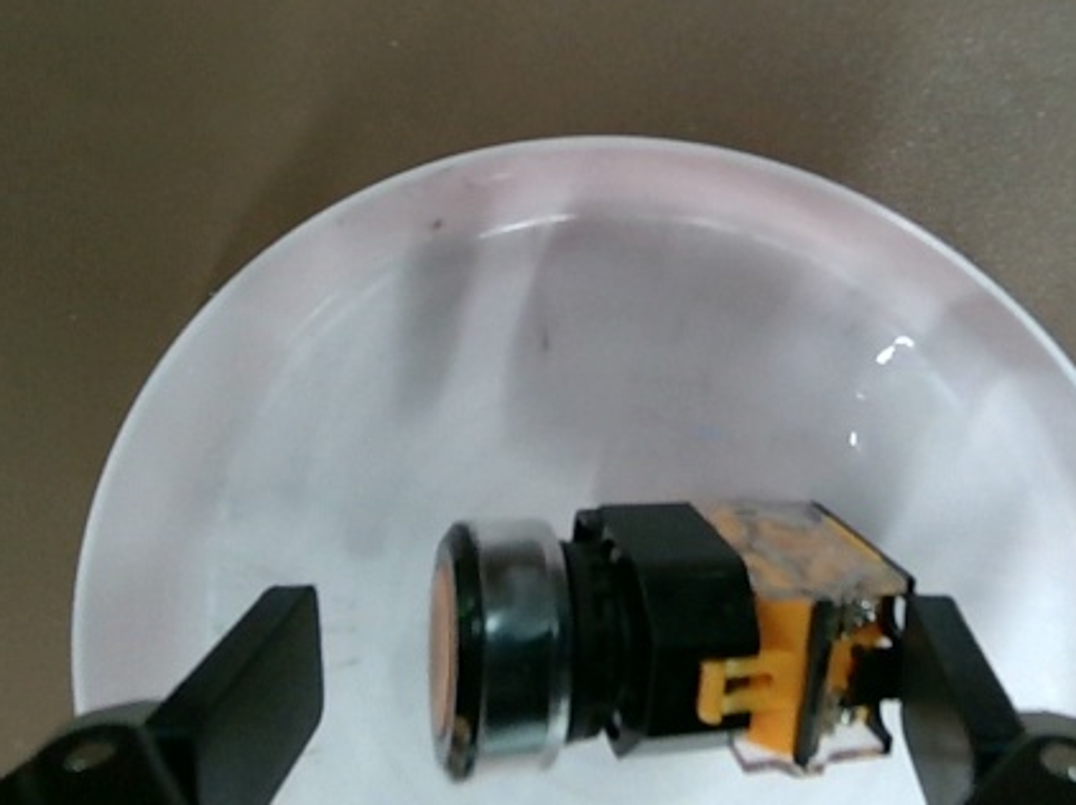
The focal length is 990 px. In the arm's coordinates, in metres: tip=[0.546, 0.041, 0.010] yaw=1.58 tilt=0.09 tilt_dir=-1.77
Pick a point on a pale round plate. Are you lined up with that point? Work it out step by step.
Pale round plate: pixel (544, 329)
Going straight down, the gripper lands at: (619, 617)
Offset right in the image ≈ -0.015 m
Offset up in the image ≈ 0.046 m
Image right, in the arm's axes = (cos(yaw), sin(yaw)) = (cos(1.58), sin(1.58)) = (-0.009, 1.000)
Image up, in the arm's axes = (-sin(yaw), cos(yaw)) = (-1.000, -0.009)
Move = offset right * image right + offset up * image up = -0.015 * (-0.009, 1.000) + 0.046 * (-1.000, -0.009) = (-0.046, -0.015) m
Target = tip + move = (0.546, 0.041) + (-0.046, -0.015) = (0.500, 0.026) m
Distance to move = sqrt((-0.046)^2 + (-0.015)^2) = 0.048 m
Lined up (within 0.02 m)? 0.048 >= 0.02, so no
